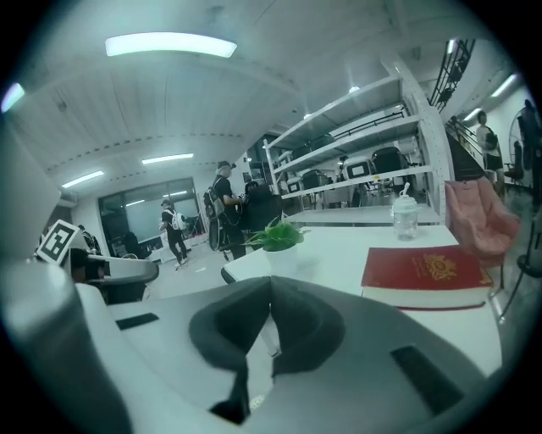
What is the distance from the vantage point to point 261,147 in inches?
247.88

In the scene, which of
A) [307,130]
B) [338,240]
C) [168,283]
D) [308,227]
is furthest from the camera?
[168,283]

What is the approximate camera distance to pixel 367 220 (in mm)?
1087

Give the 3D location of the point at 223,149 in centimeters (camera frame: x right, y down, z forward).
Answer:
(-139.1, -192.7, 341.7)

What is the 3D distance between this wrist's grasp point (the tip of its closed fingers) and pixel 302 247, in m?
0.470

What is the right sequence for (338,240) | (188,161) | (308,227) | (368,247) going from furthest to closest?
(188,161) > (308,227) > (338,240) > (368,247)

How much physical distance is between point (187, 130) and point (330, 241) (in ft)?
10.410

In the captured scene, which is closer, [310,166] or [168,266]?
[310,166]

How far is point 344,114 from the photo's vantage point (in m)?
1.207

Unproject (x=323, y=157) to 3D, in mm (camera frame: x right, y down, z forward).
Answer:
(727, -779, 1571)

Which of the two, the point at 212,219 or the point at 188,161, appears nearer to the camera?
the point at 212,219

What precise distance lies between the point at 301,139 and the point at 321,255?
1981mm

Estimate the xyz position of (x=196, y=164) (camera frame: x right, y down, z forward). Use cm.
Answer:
(-254.0, -176.0, 390.9)

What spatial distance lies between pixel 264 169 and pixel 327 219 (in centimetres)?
544.1

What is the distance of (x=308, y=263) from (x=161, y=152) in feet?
12.659

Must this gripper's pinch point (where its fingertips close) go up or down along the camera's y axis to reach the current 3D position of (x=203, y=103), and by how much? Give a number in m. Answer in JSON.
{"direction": "up", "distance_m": 1.931}

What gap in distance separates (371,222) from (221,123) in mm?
3142

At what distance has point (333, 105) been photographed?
1007mm

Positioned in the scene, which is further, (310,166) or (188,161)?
(188,161)

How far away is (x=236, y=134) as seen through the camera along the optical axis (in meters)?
2.897

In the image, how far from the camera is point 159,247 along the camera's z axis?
3.239m

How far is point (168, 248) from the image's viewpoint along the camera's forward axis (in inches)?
123.09

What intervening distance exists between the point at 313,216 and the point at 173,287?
2609 mm

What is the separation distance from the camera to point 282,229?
35.8 cm

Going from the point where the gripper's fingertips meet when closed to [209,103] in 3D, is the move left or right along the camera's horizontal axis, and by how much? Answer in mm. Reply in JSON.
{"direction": "left", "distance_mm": 1034}

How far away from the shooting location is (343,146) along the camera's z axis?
120.2cm

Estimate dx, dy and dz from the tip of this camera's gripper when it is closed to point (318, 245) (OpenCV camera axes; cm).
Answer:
(21.4, 8.0, 42.1)
